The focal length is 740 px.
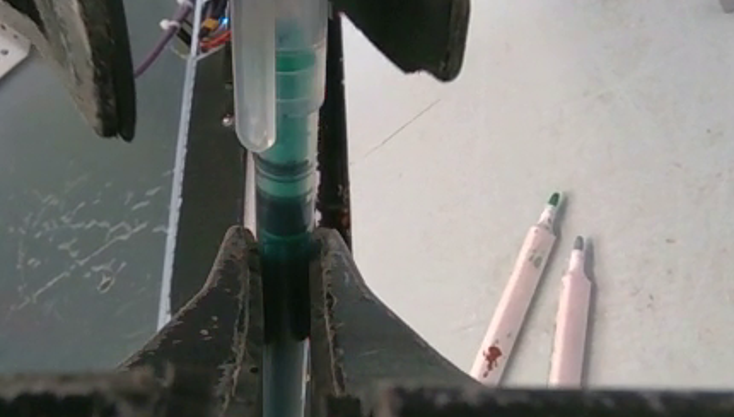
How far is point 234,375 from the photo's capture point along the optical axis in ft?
0.263

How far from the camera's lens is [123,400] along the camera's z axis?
0.128ft

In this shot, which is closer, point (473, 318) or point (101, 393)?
point (101, 393)

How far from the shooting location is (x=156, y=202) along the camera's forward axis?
0.531m

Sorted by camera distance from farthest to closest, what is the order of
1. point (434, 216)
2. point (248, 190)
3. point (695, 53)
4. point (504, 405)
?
point (248, 190) > point (434, 216) > point (695, 53) > point (504, 405)

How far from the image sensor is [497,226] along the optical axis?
37.4cm

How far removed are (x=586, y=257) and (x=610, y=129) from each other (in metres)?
0.065

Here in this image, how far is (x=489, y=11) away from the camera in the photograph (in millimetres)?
436

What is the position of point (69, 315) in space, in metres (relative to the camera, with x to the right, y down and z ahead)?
(-0.222, 0.079, 0.533)

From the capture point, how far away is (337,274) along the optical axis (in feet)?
0.376

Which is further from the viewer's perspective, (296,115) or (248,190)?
(248,190)

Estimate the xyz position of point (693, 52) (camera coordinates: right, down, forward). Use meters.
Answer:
(0.152, -0.074, 0.354)

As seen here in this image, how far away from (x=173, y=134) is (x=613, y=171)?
1.106 ft

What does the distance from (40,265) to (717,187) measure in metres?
0.494

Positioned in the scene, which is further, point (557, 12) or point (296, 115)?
point (557, 12)

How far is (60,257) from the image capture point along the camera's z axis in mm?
574

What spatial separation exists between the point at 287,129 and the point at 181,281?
39.6 centimetres

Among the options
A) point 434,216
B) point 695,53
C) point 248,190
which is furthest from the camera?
point 248,190

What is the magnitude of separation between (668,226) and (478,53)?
0.152 meters

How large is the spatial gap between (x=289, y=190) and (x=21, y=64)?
0.790 meters

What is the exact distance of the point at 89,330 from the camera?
51.3cm

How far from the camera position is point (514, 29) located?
0.419 meters

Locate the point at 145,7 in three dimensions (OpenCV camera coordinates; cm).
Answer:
(-21.1, -19.1, 67.3)
